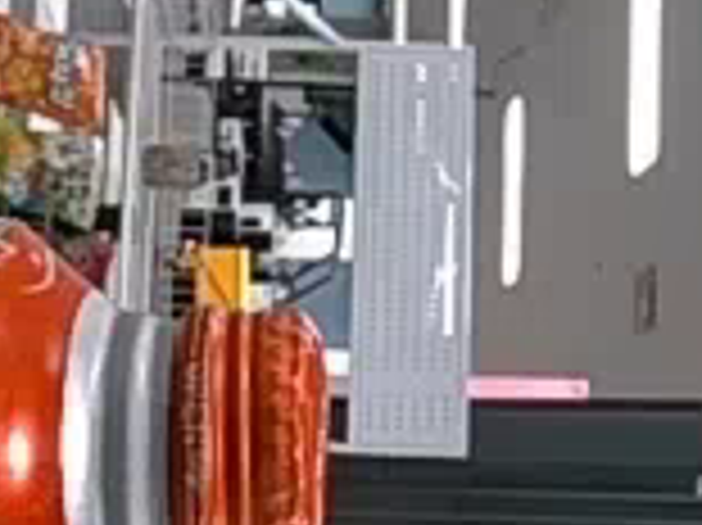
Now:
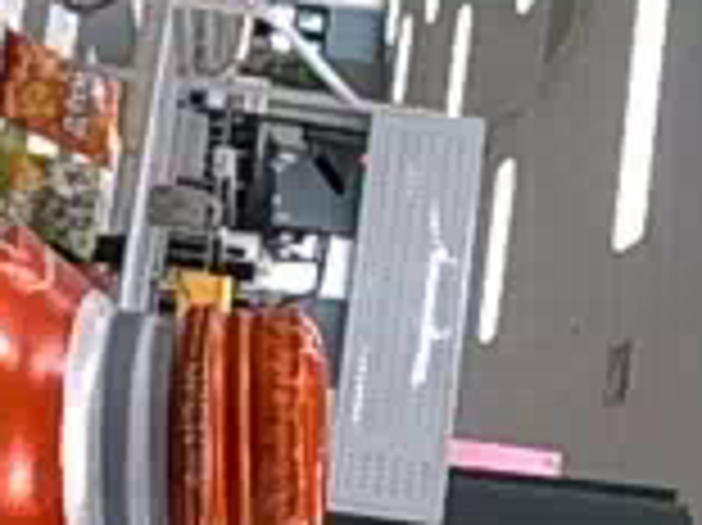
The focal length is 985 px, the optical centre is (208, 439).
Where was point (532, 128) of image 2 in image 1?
[535, 64]
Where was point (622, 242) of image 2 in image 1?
[638, 166]
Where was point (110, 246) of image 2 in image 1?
[109, 215]
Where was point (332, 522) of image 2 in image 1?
[357, 465]
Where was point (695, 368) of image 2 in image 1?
out of view
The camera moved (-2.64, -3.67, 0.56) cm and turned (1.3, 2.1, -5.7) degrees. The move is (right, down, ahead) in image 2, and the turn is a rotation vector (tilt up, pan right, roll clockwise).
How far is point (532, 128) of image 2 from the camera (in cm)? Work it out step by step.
Match in image 1: (535, 64)
Lens distortion: small
Corrected for the turn = (535, 64) rotated by (-1.3, -2.1, 5.7) degrees = (527, 125)
Shift in x = 527 - 532 = -5 px, too small to triangulate
Estimated depth ≈ 611.2 cm
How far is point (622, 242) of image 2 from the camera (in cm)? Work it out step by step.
Match in image 1: (638, 166)
Lens distortion: small
Corrected for the turn = (638, 166) rotated by (-1.3, -2.1, 5.7) degrees = (617, 235)
Shift in y = 235 - 242 = -7 px, too small to triangulate
Estimated depth ≈ 441.1 cm
